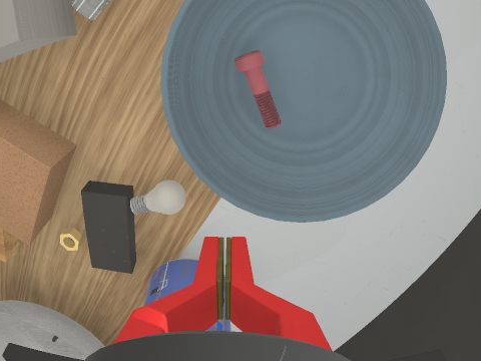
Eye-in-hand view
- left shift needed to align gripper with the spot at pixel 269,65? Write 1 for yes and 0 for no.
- 0
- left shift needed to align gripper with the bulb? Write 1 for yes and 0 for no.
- 1
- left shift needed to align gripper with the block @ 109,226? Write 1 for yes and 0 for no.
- 1
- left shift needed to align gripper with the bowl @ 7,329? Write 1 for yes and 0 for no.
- 1
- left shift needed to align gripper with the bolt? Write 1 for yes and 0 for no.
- 0
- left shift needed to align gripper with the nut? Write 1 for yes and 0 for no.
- 1
